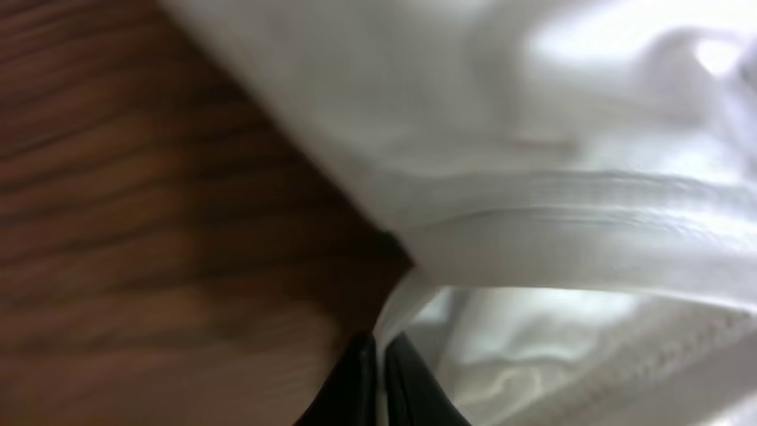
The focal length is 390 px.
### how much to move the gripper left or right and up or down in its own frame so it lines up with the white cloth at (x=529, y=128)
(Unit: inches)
1.6 inches right, 1.9 inches up

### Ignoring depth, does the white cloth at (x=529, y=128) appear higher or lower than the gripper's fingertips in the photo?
higher

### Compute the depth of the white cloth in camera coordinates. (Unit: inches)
4.1 inches

